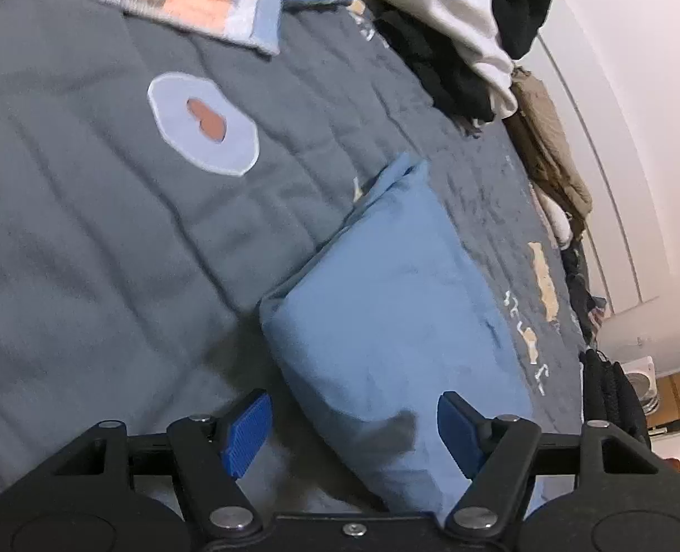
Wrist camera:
Q: The grey quilted cover at (64, 219) is how far from the camera? (Unit: mm) Reply in plain English.
A: 119 mm from the camera.
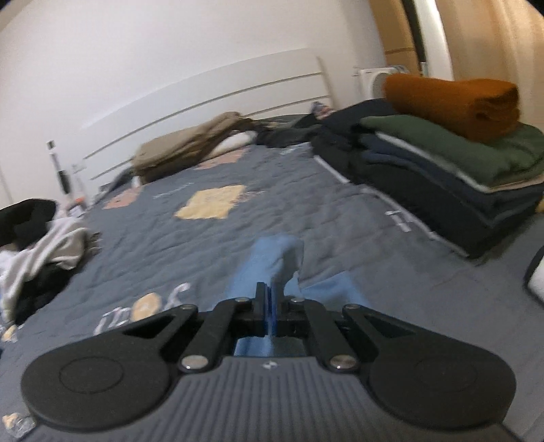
Q: The point at (244, 79) is how far from the camera? (Unit: mm) Reply in plain English.
A: 1365 mm from the camera.
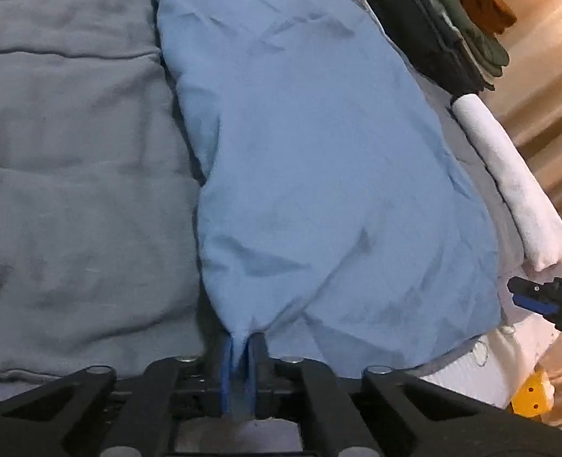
Q: The blue garment at (316, 143) is how far from the camera? (Unit: mm) Reply in plain English.
A: 259 mm from the camera.
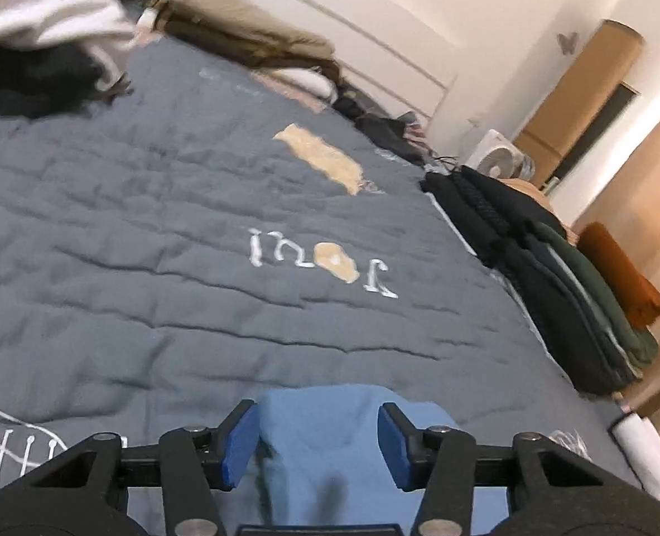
Q: The point at (589, 259) is how far from the camera? (Unit: mm) Reply in plain English.
A: 709 mm from the camera.
